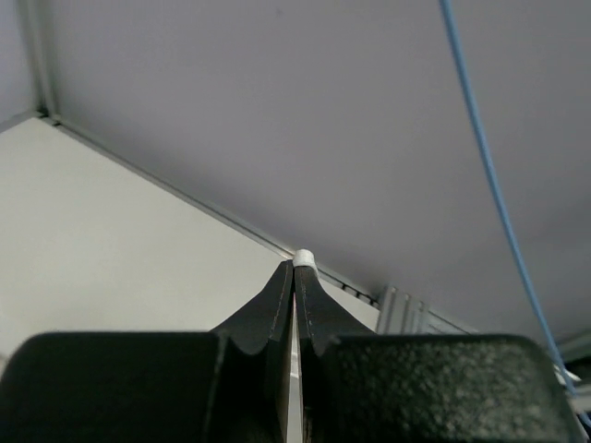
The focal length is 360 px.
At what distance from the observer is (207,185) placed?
0.69m

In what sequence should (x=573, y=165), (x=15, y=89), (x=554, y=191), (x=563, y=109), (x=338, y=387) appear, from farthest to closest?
(x=15, y=89) > (x=554, y=191) > (x=573, y=165) > (x=563, y=109) > (x=338, y=387)

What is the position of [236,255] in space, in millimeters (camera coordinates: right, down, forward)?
(-103, 47, 611)

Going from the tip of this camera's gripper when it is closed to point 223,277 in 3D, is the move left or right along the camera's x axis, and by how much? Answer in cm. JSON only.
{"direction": "left", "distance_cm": 11.7}

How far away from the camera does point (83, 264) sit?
50.8 cm

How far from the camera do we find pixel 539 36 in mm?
371

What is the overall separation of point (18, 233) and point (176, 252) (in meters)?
0.21

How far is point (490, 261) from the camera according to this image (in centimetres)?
57.3

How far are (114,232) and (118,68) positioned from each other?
26.8 cm

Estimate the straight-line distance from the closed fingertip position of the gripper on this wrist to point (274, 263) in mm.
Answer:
483

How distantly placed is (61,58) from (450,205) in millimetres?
685

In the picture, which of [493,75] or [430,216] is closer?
[493,75]

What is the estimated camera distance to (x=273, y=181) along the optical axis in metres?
0.62

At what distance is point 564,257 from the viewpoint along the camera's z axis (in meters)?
0.52

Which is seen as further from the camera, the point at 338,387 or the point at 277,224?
the point at 277,224

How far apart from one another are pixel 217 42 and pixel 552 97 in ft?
1.39

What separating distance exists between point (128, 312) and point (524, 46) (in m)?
0.57

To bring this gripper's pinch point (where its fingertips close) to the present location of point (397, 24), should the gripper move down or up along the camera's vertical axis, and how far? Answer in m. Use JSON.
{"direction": "up", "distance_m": 0.248}

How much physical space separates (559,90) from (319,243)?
420 mm

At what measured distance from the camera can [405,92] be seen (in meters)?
0.45

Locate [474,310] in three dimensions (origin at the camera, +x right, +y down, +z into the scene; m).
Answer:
(0.322, 0.152, 0.656)

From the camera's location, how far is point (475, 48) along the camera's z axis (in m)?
0.40

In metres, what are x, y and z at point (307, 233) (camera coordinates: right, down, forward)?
(0.017, 0.011, 0.675)

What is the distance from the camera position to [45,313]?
45.4 cm

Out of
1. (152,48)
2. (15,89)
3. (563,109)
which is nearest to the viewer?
(563,109)

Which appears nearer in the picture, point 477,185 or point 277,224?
point 477,185

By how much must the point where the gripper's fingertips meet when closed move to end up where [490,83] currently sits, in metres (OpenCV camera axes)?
(0.223, -0.182, 0.262)
